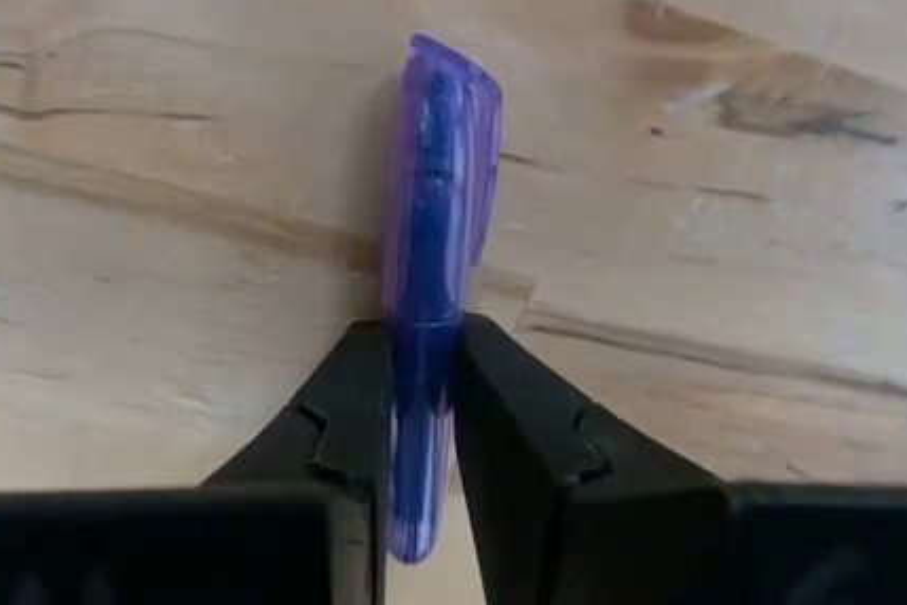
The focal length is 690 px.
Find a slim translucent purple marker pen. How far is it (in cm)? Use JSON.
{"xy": [447, 136], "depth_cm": 8.7}
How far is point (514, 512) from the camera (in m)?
0.07
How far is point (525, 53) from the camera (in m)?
0.09
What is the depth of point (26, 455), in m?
0.10
